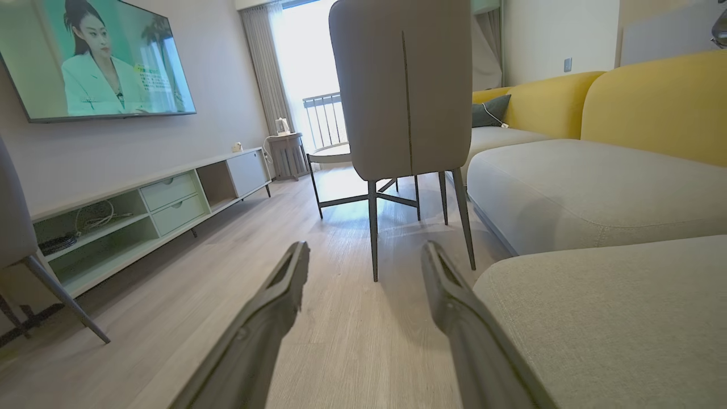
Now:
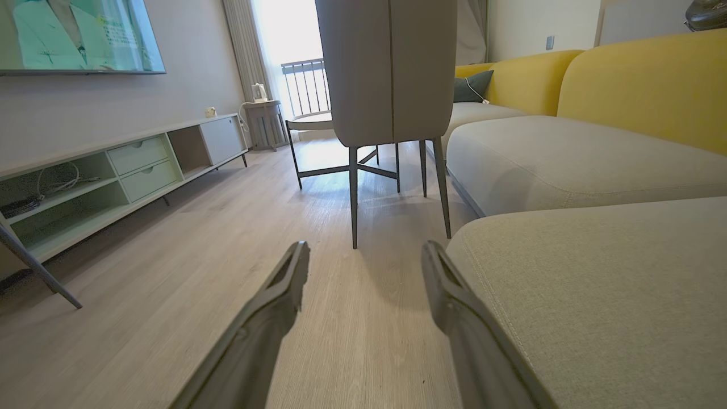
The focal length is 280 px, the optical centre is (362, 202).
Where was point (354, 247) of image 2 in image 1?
[375, 280]
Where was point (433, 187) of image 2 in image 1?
[454, 214]
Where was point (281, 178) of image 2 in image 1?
[303, 207]
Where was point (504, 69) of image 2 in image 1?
[522, 93]
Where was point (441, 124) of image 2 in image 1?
[460, 154]
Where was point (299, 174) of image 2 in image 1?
[319, 204]
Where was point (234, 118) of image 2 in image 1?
[258, 152]
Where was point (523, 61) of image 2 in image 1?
[541, 84]
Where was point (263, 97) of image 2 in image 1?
[286, 131]
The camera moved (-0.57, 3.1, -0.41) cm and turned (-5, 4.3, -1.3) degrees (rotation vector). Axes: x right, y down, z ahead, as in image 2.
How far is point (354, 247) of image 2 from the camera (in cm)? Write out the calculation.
Same point in image 1: (375, 280)
Lens distortion: small
With the camera's turn undone = (375, 280) rotated by (5, -4.3, 1.3) degrees = (352, 254)
Parallax in y = 254 - 247 = 7 px, too small to triangulate
Depth by eye ≈ 113.2 cm
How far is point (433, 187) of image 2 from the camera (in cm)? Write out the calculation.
Same point in image 1: (454, 214)
Lens distortion: small
With the camera's turn undone = (454, 214) rotated by (5, -4.3, 1.3) degrees = (431, 191)
Parallax in y = 191 - 187 = 4 px, too small to triangulate
Depth by eye ≈ 161.7 cm
